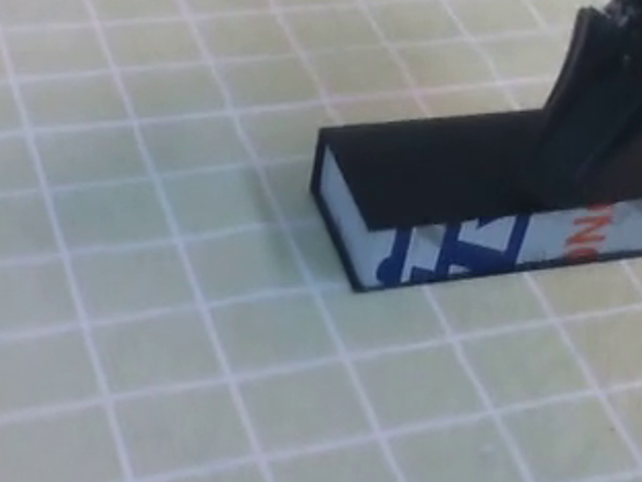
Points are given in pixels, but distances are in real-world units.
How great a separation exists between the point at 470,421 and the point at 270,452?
3.21 inches

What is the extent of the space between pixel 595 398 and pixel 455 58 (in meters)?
0.235

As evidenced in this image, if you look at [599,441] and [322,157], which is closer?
[599,441]

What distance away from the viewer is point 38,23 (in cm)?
64.5

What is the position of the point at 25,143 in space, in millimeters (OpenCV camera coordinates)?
(-136, -45, 576)

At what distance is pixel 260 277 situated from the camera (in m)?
0.531

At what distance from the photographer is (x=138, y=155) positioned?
0.580 m

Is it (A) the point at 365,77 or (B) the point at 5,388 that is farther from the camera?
(A) the point at 365,77

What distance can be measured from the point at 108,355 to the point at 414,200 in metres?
0.142

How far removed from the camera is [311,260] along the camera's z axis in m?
0.542

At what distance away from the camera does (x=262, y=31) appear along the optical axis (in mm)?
664

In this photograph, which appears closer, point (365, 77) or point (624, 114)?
point (624, 114)

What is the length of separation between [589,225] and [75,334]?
22.3cm

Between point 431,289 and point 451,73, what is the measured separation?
165 mm

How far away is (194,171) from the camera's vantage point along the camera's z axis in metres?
0.576

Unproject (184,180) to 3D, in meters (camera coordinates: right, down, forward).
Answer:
(-0.063, -0.028, 0.572)

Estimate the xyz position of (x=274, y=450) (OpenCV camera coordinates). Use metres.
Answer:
(-0.017, 0.079, 0.465)

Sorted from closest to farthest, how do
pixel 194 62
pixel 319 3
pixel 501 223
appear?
pixel 501 223, pixel 194 62, pixel 319 3

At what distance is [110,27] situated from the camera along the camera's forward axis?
65.0 centimetres

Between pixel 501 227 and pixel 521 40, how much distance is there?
0.650ft

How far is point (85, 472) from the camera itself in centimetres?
44.8

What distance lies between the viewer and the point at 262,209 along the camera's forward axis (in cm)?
56.3

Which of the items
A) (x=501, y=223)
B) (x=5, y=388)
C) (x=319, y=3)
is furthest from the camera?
(x=319, y=3)
